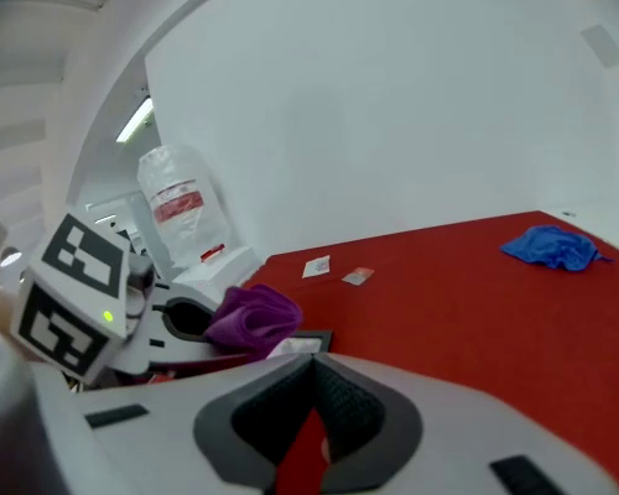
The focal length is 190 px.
Give me the depth of the cloth near (254, 317).
160 mm
Which one is farther, camera-wise: the point at (274, 126) or the point at (383, 380)?
the point at (274, 126)
Check whether the point at (324, 332) lies at a greater depth than the point at (235, 407). Answer yes or no.
yes
Compute the depth of the point at (472, 225) in camera coordinates.
538 mm
How far is the point at (281, 103) from me, looking through this camera?
602 mm
